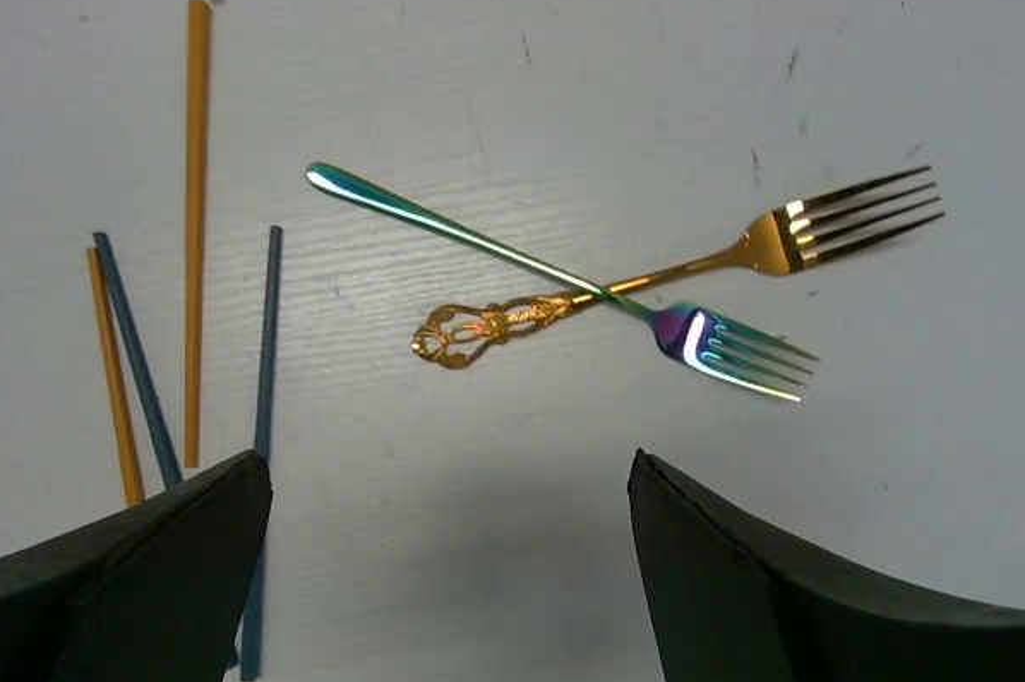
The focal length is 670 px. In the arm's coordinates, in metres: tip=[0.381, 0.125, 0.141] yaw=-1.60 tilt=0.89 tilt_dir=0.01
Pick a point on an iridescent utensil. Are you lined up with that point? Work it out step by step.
Iridescent utensil: pixel (700, 338)
Where the gripper would land if lowered straight down: (475, 438)
Gap right in the picture ~ 0.090 m
Gap up in the picture ~ 0.042 m
Picture right, in the arm's axes = (cos(yaw), sin(yaw)) = (cos(-1.60), sin(-1.60)) = (-0.029, -1.000)
Picture up, in the arm's axes = (-sin(yaw), cos(yaw)) = (1.000, -0.029)
Move = gap right * picture right + gap up * picture up = 0.090 * (-0.029, -1.000) + 0.042 * (1.000, -0.029) = (0.039, -0.091) m
Goal = tip + move = (0.381, 0.125) + (0.039, -0.091) = (0.420, 0.034) m
Distance to move = sqrt(0.039**2 + (-0.091)**2) = 0.099 m
Lined up (within 0.02 m)? 0.099 >= 0.02, so no
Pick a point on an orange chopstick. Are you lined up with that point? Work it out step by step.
Orange chopstick: pixel (117, 389)
Where the gripper would land if lowered straight down: (475, 438)
Gap right in the picture ~ -0.149 m
Gap up in the picture ~ 0.019 m
Picture right, in the arm's axes = (cos(yaw), sin(yaw)) = (cos(-1.60), sin(-1.60)) = (-0.029, -1.000)
Picture up, in the arm's axes = (-sin(yaw), cos(yaw)) = (1.000, -0.029)
Move = gap right * picture right + gap up * picture up = -0.149 * (-0.029, -1.000) + 0.019 * (1.000, -0.029) = (0.023, 0.148) m
Goal = tip + move = (0.381, 0.125) + (0.023, 0.148) = (0.404, 0.273) m
Distance to move = sqrt(0.023**2 + 0.148**2) = 0.150 m
Lined up (within 0.02 m)? 0.150 >= 0.02, so no
